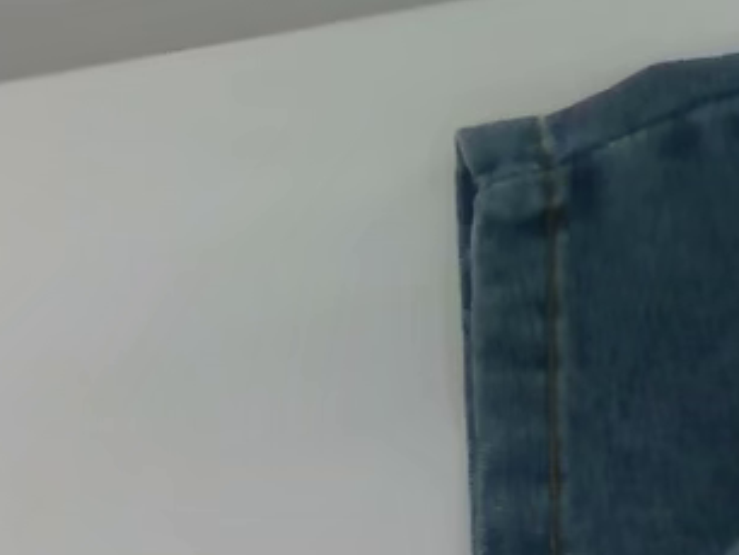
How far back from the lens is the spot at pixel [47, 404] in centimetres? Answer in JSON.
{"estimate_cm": 31.8}

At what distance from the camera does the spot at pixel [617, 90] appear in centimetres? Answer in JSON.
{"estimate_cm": 32.5}

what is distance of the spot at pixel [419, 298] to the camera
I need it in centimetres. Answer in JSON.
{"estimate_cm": 31.2}

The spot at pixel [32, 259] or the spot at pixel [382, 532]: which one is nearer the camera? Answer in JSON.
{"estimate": "spot at pixel [382, 532]"}

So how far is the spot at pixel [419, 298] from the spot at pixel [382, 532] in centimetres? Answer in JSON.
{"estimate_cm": 5.1}

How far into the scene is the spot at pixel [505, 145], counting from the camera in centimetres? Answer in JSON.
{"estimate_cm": 32.4}

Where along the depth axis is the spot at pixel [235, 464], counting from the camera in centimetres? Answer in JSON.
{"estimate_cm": 30.3}

